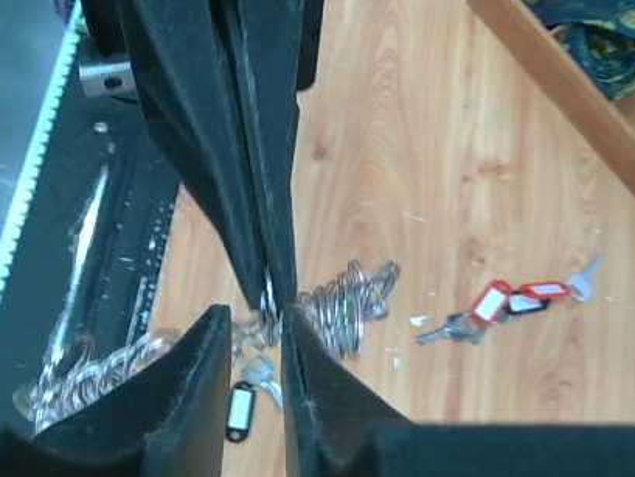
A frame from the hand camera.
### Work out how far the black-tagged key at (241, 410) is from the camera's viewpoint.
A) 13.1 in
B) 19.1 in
B) 19.1 in

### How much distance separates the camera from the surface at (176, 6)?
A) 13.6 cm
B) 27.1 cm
A) 13.6 cm

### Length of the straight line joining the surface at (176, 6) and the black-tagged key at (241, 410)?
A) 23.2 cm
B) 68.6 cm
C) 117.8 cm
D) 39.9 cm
D) 39.9 cm

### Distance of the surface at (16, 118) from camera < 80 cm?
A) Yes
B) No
A) Yes

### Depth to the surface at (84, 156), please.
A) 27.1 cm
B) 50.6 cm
B) 50.6 cm

